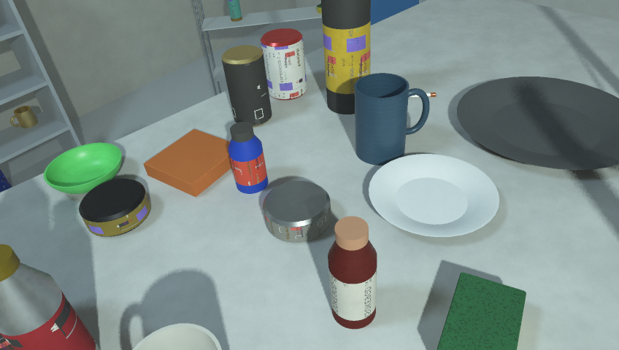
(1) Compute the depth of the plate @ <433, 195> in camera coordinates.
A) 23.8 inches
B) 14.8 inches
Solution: A
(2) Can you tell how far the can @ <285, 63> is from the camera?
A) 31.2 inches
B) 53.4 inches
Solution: A
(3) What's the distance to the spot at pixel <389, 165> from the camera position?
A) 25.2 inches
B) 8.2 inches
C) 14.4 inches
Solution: A
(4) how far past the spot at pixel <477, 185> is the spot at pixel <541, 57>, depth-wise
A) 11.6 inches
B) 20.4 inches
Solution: A
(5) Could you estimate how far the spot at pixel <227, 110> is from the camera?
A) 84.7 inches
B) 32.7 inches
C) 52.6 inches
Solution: B
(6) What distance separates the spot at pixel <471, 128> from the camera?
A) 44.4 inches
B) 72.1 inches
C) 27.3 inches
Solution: C
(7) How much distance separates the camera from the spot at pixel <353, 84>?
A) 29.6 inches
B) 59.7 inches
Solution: A
